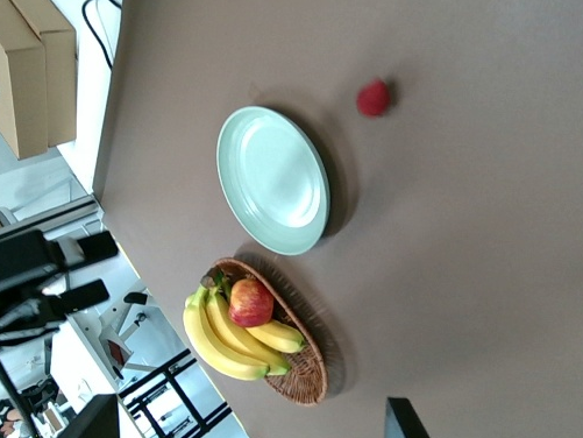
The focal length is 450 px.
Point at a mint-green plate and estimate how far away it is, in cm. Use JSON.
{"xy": [271, 170], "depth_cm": 59.2}
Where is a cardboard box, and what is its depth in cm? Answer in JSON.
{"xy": [22, 36], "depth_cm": 78.5}
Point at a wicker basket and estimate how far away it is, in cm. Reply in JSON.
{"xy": [304, 384], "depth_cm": 73.4}
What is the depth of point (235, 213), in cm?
65.4
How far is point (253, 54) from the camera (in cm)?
53.2
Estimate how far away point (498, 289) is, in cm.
43.5
